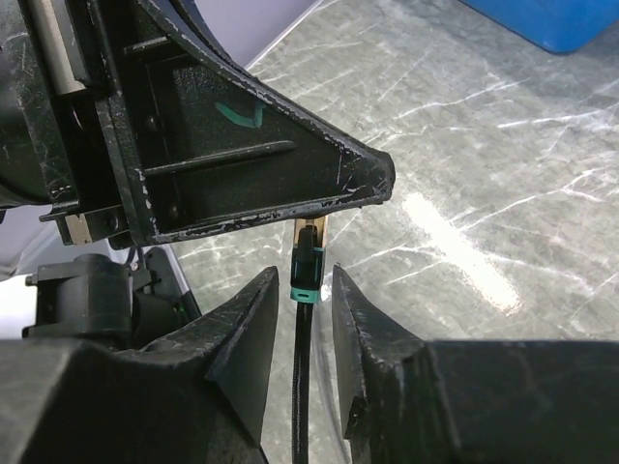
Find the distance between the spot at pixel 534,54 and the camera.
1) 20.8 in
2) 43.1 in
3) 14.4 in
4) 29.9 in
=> 3)
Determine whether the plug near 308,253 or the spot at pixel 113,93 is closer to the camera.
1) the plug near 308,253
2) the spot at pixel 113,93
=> 2)
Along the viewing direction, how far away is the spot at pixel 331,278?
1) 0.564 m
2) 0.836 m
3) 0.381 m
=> 3)
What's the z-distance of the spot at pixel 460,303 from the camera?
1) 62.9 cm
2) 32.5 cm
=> 2)
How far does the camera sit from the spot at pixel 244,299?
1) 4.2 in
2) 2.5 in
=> 1)
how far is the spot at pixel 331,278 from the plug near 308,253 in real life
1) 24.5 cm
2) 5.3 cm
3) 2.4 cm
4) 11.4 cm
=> 1)
